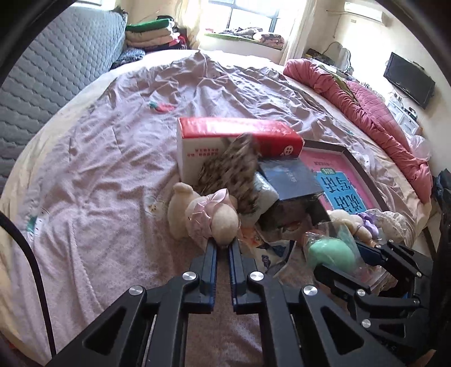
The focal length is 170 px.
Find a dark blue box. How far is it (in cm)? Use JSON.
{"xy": [290, 178], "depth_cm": 20.5}
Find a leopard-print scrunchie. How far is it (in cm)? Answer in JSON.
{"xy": [231, 175], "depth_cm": 17.6}
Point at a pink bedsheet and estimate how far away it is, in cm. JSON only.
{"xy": [99, 183], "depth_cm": 21.0}
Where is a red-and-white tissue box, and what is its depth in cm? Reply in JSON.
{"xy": [225, 127], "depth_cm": 21.3}
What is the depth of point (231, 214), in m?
0.123
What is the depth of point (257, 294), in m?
0.072
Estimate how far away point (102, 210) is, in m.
0.187
